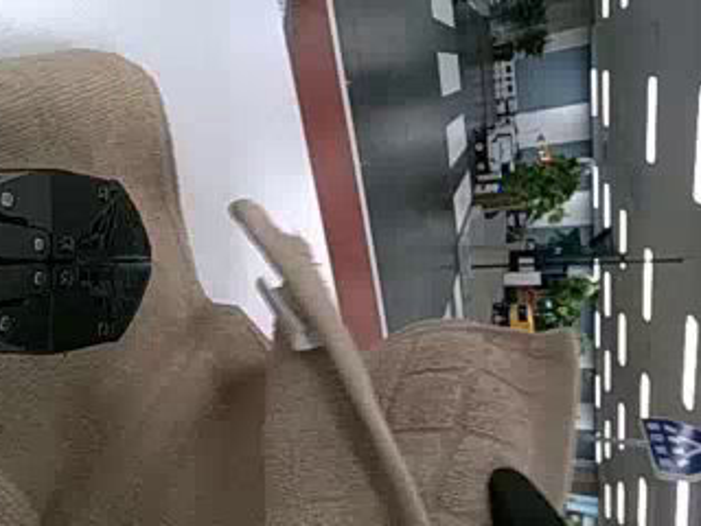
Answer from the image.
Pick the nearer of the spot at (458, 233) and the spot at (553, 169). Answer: The spot at (458, 233).
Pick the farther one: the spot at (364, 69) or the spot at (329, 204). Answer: The spot at (364, 69).
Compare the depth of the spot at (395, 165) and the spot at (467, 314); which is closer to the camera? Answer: The spot at (395, 165).
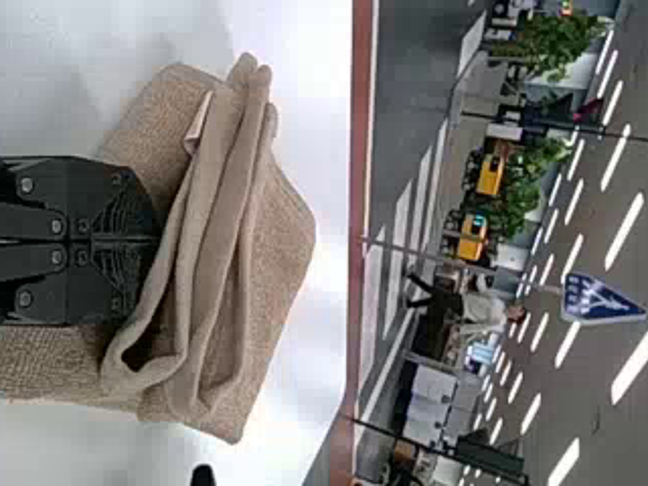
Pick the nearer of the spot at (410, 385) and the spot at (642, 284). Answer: The spot at (642, 284).
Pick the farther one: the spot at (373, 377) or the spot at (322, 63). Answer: The spot at (373, 377).
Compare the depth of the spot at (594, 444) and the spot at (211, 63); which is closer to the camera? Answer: The spot at (211, 63).
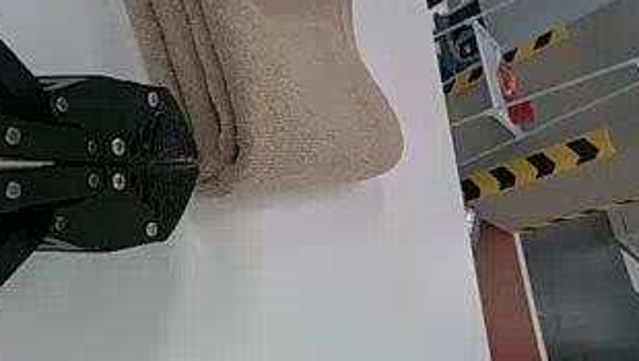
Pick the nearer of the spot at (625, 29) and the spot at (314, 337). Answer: The spot at (314, 337).
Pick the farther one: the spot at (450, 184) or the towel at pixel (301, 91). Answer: The spot at (450, 184).
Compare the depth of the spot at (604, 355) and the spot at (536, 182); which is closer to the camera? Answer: The spot at (536, 182).
